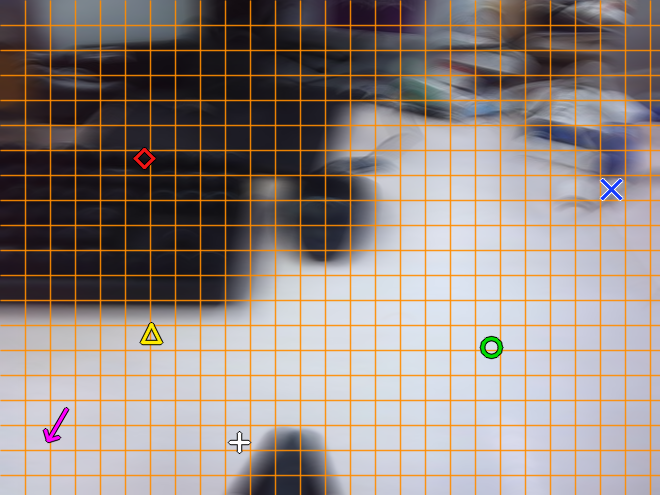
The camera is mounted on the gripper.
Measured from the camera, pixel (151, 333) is 10.6 inches away.
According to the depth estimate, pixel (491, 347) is 10.9 inches from the camera.
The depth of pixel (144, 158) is 13.7 inches.
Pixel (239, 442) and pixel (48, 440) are 3.4 inches apart.
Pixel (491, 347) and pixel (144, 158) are 10.8 inches apart.
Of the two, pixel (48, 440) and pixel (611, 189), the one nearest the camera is pixel (48, 440).
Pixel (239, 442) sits 8.7 inches from the camera.
